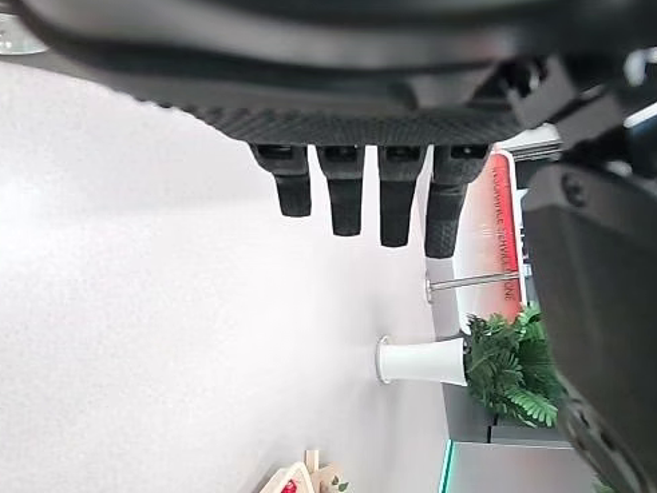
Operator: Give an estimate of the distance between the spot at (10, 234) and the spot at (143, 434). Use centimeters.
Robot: Around 41.7 cm.
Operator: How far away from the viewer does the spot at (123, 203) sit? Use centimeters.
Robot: 82.6 cm or so.
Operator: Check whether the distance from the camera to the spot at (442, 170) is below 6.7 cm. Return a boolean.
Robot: false
